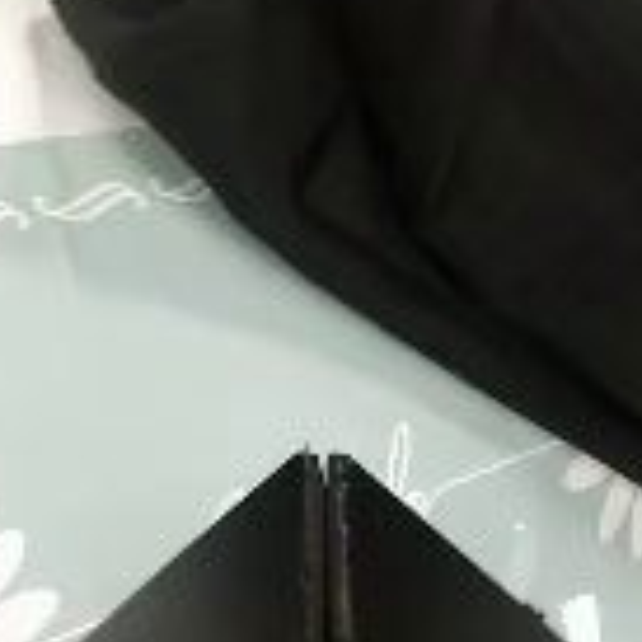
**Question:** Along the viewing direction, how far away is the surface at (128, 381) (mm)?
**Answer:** roughly 314 millimeters

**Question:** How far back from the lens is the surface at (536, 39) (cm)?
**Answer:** roughly 39.2 centimeters

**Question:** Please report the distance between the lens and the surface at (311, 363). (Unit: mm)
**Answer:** roughly 348 millimeters

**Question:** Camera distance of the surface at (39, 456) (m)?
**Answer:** roughly 0.299 meters

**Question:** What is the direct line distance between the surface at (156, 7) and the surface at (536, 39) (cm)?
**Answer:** roughly 14.3 centimeters

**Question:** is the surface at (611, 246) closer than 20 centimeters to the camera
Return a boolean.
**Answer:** false

